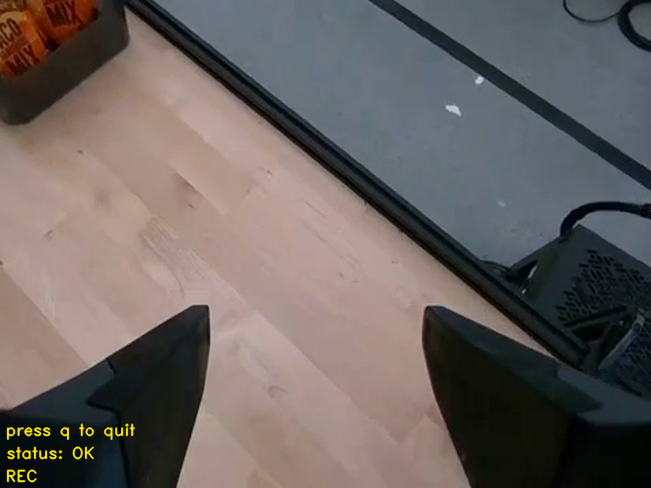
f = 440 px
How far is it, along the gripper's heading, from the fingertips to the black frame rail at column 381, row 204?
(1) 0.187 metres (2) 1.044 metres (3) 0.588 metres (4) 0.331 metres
(4)
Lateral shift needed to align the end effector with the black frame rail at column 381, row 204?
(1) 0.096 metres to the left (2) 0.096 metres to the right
(2)
